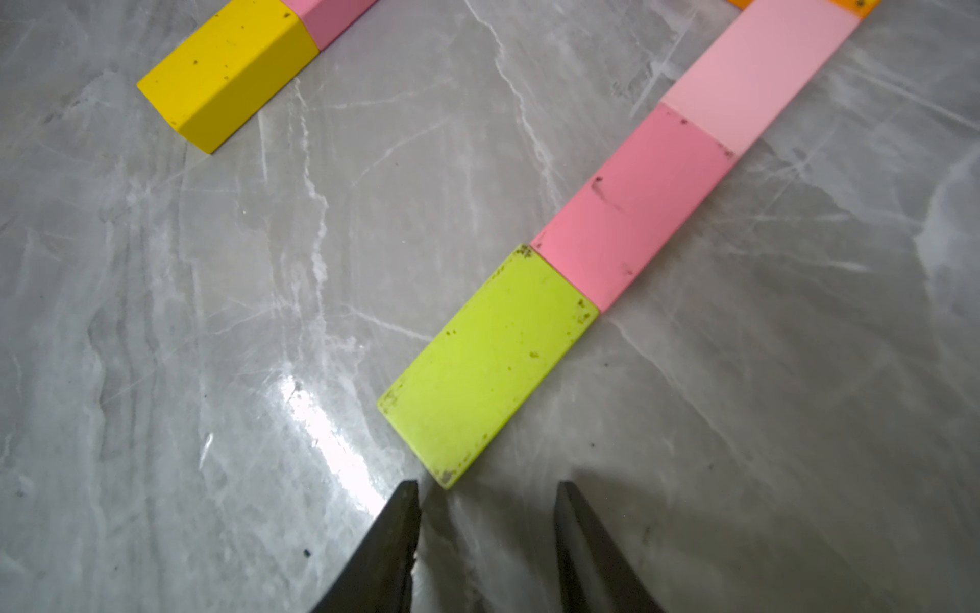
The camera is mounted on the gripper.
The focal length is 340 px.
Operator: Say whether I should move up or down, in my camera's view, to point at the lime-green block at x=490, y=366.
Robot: up
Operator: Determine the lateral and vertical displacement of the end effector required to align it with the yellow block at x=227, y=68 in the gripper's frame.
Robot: left 9.7 cm, up 10.4 cm
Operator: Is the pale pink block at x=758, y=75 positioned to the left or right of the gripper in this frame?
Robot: right
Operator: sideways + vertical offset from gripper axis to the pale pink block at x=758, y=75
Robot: right 8.3 cm, up 10.0 cm
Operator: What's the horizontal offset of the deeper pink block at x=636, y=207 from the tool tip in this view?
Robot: right 4.3 cm
